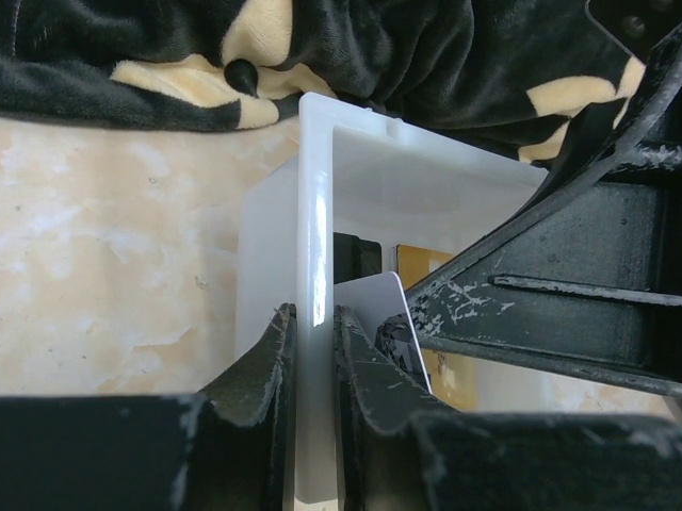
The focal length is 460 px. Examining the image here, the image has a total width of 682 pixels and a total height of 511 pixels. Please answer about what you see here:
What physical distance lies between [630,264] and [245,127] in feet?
0.689

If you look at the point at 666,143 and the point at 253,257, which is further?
the point at 253,257

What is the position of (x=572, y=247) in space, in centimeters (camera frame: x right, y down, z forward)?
(6.6, -0.2, 13.4)

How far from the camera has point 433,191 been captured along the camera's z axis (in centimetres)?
19.9

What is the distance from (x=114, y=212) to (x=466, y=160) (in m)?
0.151

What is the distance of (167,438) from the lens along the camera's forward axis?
0.033 meters

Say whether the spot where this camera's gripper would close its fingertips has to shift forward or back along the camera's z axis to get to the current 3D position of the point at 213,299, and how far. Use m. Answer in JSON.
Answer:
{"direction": "forward", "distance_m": 0.053}

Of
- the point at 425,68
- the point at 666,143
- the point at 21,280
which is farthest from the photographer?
the point at 425,68

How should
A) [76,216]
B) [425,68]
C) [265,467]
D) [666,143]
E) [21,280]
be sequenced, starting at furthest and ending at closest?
[425,68] → [76,216] → [21,280] → [666,143] → [265,467]

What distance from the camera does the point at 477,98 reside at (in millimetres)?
367

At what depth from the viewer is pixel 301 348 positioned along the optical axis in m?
0.122

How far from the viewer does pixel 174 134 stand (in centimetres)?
23.9

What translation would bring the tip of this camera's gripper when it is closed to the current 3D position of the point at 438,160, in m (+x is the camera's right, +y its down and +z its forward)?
(0.045, -0.056, 0.029)

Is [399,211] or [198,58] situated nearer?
[399,211]

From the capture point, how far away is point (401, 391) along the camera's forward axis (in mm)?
84

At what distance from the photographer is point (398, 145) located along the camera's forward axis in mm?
166

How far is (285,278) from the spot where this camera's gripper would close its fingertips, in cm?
1.6

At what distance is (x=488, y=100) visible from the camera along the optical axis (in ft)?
1.226

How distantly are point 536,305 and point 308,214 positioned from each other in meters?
0.069

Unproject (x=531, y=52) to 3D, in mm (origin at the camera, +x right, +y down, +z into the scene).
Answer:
(138, -148, 341)

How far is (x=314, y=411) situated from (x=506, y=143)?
1.256 feet

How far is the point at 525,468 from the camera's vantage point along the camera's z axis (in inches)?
1.26

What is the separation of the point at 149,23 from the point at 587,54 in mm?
311

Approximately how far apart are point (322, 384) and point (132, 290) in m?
0.103

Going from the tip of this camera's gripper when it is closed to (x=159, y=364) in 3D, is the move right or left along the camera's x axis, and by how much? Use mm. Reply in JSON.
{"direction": "left", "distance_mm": 62}

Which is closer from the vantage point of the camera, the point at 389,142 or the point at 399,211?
the point at 389,142

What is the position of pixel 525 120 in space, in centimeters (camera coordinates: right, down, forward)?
(16.3, -12.0, 41.6)
